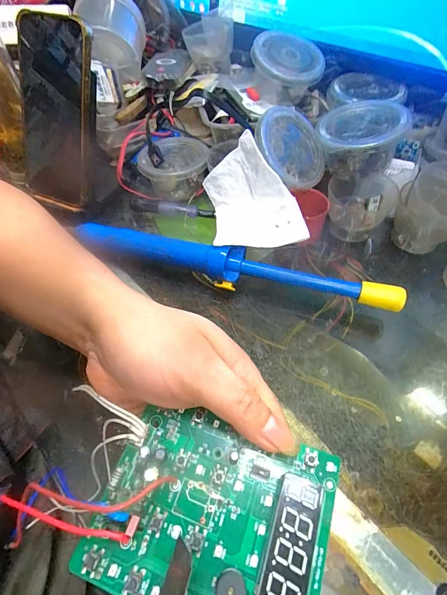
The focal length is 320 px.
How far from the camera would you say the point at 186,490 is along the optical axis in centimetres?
16.9

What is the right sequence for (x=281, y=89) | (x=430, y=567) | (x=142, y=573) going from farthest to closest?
(x=281, y=89), (x=430, y=567), (x=142, y=573)

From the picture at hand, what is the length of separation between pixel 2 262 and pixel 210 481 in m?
0.22

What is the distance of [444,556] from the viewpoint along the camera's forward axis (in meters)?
0.19

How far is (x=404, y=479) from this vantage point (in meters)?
0.21

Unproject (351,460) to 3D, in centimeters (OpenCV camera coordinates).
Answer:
(8.5, 10.8, 21.4)

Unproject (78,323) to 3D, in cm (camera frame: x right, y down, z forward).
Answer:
(-9.3, 1.7, 20.9)

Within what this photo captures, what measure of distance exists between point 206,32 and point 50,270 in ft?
1.18

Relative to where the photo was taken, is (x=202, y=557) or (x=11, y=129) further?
(x=11, y=129)

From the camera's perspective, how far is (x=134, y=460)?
17.6 cm

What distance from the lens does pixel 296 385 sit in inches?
9.67

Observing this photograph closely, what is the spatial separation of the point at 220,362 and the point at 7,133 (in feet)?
1.28

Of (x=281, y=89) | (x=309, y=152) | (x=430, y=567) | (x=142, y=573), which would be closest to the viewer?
(x=142, y=573)

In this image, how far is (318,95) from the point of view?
377 mm

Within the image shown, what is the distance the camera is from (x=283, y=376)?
0.25 meters

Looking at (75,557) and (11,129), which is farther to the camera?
(11,129)

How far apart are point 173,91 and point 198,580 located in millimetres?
447

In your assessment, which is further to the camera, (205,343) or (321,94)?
(321,94)

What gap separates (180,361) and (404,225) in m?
0.27

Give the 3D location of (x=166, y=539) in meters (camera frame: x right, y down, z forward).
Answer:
(-0.028, 0.117, 0.157)

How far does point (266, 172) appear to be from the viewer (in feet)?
0.94

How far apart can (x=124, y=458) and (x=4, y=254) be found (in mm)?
182

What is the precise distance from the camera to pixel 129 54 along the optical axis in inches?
16.12
